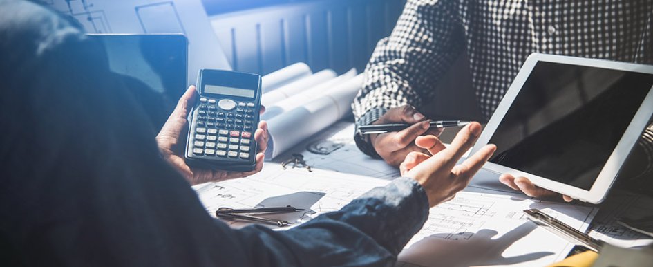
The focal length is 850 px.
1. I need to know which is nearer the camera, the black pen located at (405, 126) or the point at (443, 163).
the point at (443, 163)
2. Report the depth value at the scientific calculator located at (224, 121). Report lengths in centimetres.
111 cm
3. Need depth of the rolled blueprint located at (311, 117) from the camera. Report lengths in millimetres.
1309 mm
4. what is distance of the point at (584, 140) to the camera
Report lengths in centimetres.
103 cm
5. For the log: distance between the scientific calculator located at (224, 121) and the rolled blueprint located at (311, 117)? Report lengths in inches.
9 in
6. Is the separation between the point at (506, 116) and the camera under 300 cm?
yes
